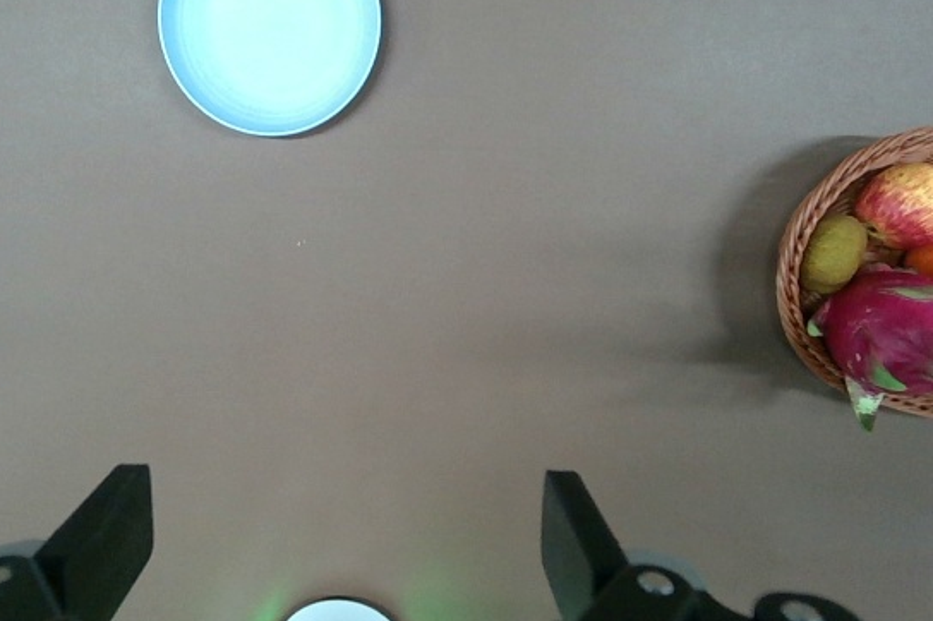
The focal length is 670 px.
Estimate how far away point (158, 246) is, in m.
0.65
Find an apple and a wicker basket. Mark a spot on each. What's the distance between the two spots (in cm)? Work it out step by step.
Apple: pixel (902, 203), depth ~ 53.7 cm
Wicker basket: pixel (813, 206), depth ~ 55.5 cm
Offset in the image plane ~ 6.2 cm
Depth offset = 55.5 - 53.7 = 1.8 cm
Total distance = sqrt(offset in the image plane**2 + depth offset**2) = sqrt(6.2**2 + 1.8**2) = 6.5 cm
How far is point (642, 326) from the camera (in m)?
0.65
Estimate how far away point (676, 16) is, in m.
0.59
